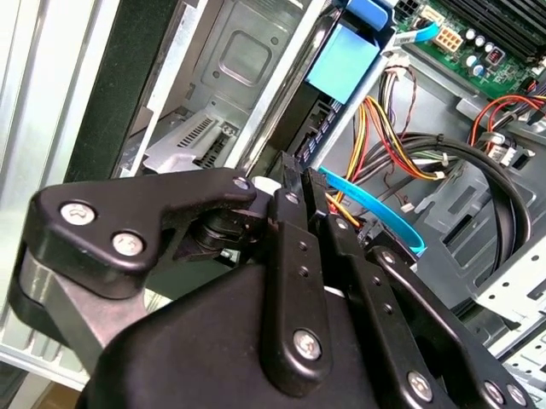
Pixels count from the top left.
i need the depth for pixel 399,60 Answer: Close to 271 millimeters.
Camera-to-disk at 343,59 range? Answer: Its depth is about 142 millimeters.
How long would a straight line from the disk at 343,59 to pixel 310,300 be? Answer: 108 millimeters
What's the z-distance of pixel 345,77 from the camera? Answer: 145 millimeters from the camera.
Which one is more in the foreground, pixel 384,195 or pixel 333,286? Answer: Pixel 333,286, I think.
What distance separates pixel 333,286 from pixel 502,234? Answer: Straight line: 164 millimeters.
Compute the depth of pixel 310,300 in camera coordinates. Answer: I'd estimate 76 millimeters.
